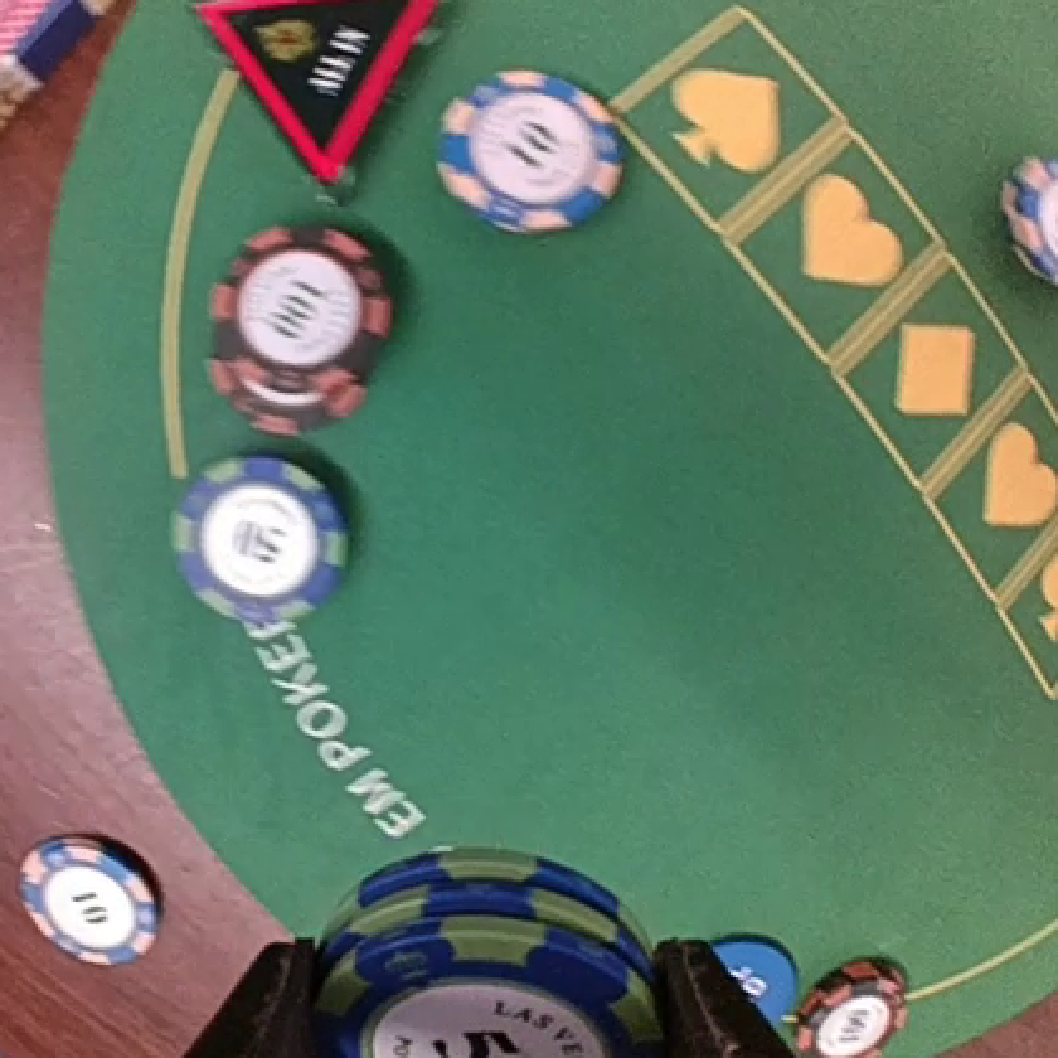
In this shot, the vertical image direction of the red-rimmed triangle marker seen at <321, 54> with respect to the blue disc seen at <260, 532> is up.
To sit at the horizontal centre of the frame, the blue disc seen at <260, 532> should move right.
